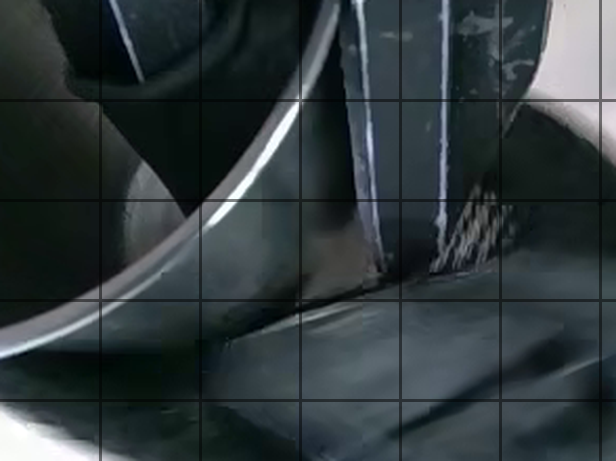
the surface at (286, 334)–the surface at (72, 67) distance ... 3 cm.
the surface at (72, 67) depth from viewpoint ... 7 cm.
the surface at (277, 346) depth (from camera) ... 8 cm.
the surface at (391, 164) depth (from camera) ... 7 cm.
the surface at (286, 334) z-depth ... 8 cm.
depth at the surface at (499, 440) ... 8 cm.
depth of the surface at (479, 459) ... 8 cm.
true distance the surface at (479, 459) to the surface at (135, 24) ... 5 cm.
